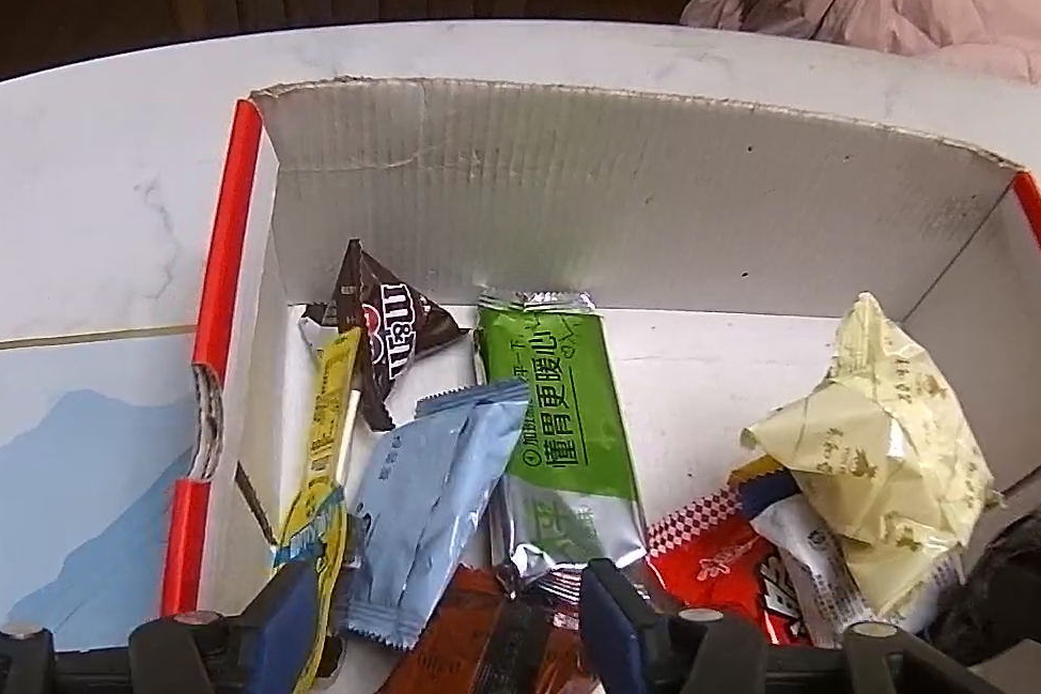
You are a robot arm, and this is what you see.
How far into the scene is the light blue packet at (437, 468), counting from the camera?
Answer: 24 centimetres
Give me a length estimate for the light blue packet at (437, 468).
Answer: 8 centimetres
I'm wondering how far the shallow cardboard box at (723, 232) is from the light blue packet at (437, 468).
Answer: 14 centimetres
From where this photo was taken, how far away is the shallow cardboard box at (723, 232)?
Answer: 28 centimetres
